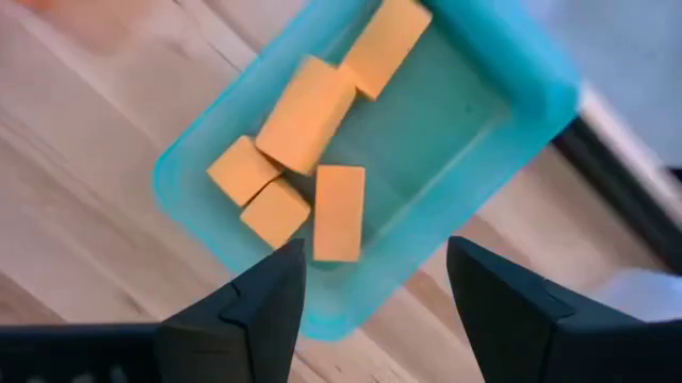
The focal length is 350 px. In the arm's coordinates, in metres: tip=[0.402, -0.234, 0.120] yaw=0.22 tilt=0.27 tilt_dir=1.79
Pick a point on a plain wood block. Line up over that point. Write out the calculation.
Plain wood block: pixel (242, 170)
Where the gripper would land: (364, 205)
Offset right in the picture ≈ -0.072 m
Offset up in the picture ≈ 0.022 m
Picture right, in the arm's axes = (cos(yaw), sin(yaw)) = (cos(0.22), sin(0.22)) = (0.976, 0.218)
Picture up, in the arm's axes = (-sin(yaw), cos(yaw)) = (-0.218, 0.976)
Move = offset right × picture right + offset up × picture up = -0.072 × (0.976, 0.218) + 0.022 × (-0.218, 0.976) = (-0.075, 0.006) m
Goal = tip + move = (0.402, -0.234) + (-0.075, 0.006) = (0.327, -0.228) m
Length of the move = √((-0.075)² + 0.006²) = 0.075 m
Lined up to begin with (within 0.02 m)? 0.075 ≥ 0.02, so no
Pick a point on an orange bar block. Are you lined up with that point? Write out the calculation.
Orange bar block: pixel (275, 213)
Where the gripper would land: (364, 205)
Offset right in the picture ≈ -0.053 m
Offset up in the picture ≈ -0.003 m
Picture right, in the arm's axes = (cos(yaw), sin(yaw)) = (cos(0.22), sin(0.22)) = (0.976, 0.218)
Picture up, in the arm's axes = (-sin(yaw), cos(yaw)) = (-0.218, 0.976)
Move = offset right × picture right + offset up × picture up = -0.053 × (0.976, 0.218) + (-0.003) × (-0.218, 0.976) = (-0.051, -0.014) m
Goal = tip + move = (0.402, -0.234) + (-0.051, -0.014) = (0.351, -0.248) m
Length of the move = √((-0.051)² + (-0.014)²) = 0.053 m
Lined up (within 0.02 m)? 0.053 ≥ 0.02, so no
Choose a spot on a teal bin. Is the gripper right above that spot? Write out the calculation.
Teal bin: pixel (476, 102)
Where the gripper would land: (364, 205)
Offset right in the picture ≈ 0.073 m
Offset up in the picture ≈ 0.067 m
Picture right, in the arm's axes = (cos(yaw), sin(yaw)) = (cos(0.22), sin(0.22)) = (0.976, 0.218)
Picture up, in the arm's axes = (-sin(yaw), cos(yaw)) = (-0.218, 0.976)
Move = offset right × picture right + offset up × picture up = 0.073 × (0.976, 0.218) + 0.067 × (-0.218, 0.976) = (0.057, 0.081) m
Goal = tip + move = (0.402, -0.234) + (0.057, 0.081) = (0.459, -0.153) m
Length of the move = √(0.057² + 0.081²) = 0.099 m
Lined up (within 0.02 m)? 0.099 ≥ 0.02, so no
